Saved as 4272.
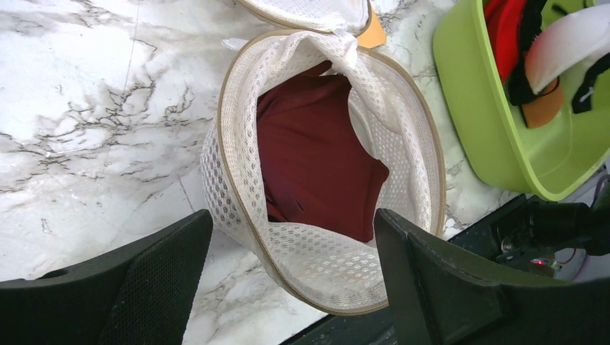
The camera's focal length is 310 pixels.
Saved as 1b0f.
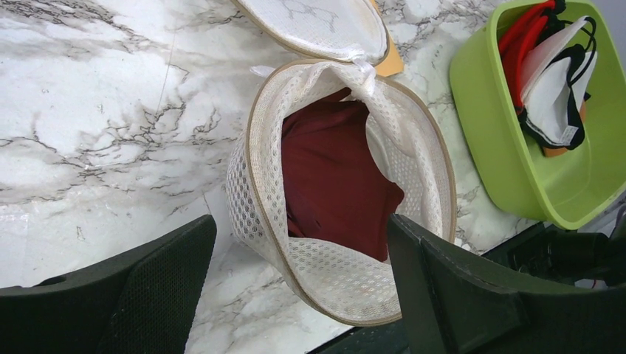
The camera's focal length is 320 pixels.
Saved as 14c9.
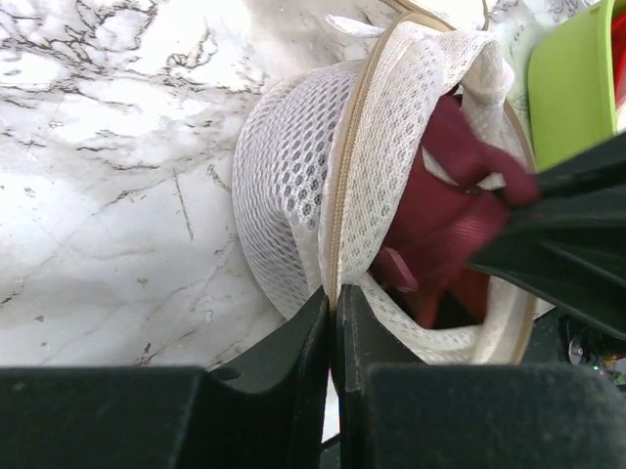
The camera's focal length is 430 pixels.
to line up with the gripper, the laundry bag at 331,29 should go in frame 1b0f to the left.
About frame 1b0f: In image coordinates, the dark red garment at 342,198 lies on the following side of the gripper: right.
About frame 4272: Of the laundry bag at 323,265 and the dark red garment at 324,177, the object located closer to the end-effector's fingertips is the laundry bag.
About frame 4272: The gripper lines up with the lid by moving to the right.
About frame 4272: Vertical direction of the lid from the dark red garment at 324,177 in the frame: up
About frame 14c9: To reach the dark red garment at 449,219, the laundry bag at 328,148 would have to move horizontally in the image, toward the right.
